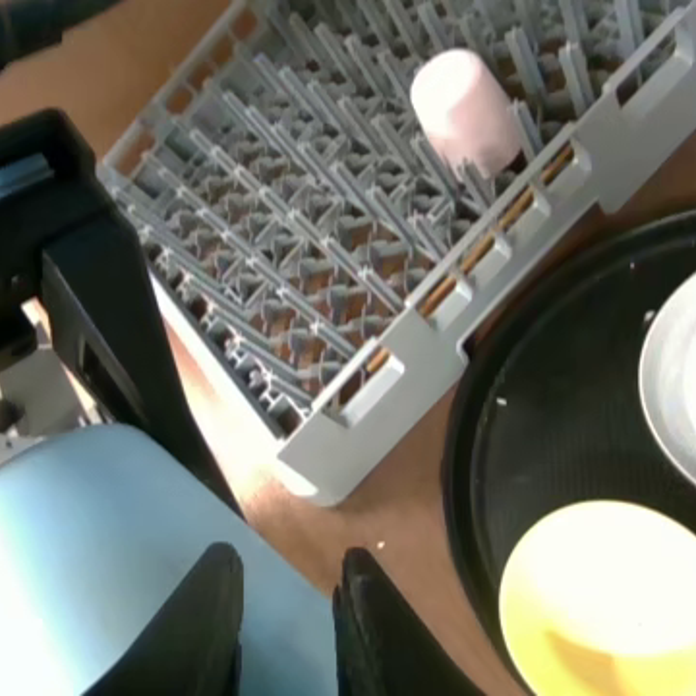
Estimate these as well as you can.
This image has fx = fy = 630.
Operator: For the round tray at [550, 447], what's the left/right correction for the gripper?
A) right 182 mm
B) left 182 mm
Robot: A)
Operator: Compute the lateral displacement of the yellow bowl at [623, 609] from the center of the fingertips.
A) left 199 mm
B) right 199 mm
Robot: B)
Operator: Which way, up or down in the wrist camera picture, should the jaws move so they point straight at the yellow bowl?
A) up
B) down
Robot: B)
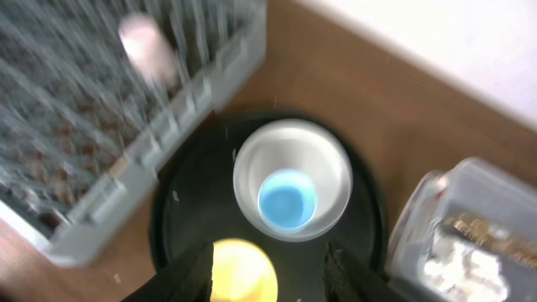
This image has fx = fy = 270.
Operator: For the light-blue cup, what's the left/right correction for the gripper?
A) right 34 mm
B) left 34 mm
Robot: A)
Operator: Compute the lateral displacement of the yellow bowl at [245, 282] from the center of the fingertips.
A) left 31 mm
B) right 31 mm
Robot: A)
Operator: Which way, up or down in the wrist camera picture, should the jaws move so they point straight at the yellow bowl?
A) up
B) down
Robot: B)
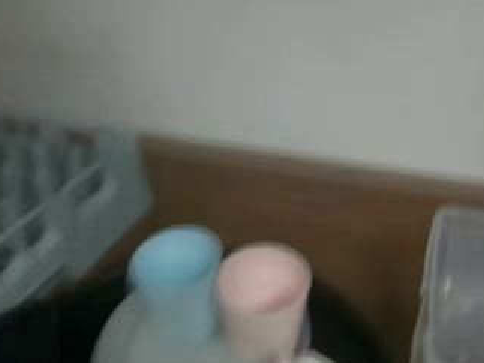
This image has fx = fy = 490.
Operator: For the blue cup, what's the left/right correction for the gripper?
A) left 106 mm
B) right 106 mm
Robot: A)
